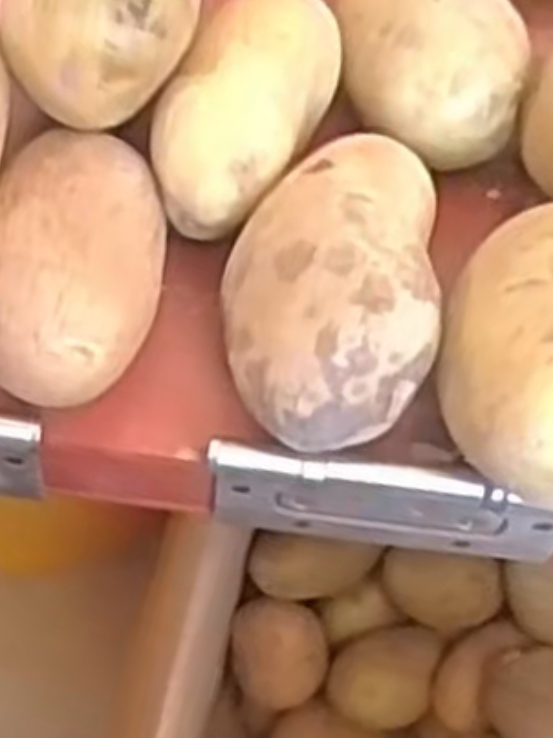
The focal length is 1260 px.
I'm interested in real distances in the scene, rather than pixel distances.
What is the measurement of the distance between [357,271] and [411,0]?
97mm

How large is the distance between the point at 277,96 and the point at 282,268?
0.05 m

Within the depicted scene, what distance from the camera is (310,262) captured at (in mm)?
319

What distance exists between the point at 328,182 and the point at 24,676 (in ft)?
1.79

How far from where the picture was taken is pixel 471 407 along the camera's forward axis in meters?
0.31

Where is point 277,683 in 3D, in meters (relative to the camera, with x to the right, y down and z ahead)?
(0.001, 0.158, 0.623)

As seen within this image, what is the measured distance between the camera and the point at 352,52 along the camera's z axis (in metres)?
0.38

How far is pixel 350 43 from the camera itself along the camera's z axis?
0.38 meters

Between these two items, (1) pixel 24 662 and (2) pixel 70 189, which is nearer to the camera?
(2) pixel 70 189

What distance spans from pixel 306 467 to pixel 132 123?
0.11 m

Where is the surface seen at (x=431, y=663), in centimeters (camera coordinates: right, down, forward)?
(7.8, 14.9, 63.2)

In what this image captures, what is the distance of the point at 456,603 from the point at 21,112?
350 millimetres

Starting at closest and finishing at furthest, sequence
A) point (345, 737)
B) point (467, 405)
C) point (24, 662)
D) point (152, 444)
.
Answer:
1. point (467, 405)
2. point (152, 444)
3. point (345, 737)
4. point (24, 662)

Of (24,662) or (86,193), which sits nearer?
(86,193)

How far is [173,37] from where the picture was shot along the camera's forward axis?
33.4 cm

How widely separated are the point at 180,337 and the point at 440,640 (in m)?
0.33

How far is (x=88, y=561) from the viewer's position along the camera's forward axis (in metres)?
0.79

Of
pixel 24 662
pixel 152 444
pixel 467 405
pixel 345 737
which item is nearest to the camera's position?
pixel 467 405

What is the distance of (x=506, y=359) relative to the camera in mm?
304

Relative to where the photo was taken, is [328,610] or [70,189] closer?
[70,189]

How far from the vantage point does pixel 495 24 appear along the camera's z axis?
1.192ft

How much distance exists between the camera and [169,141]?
34.3 centimetres

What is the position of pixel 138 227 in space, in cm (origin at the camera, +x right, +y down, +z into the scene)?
(-3.7, -3.7, 33.8)
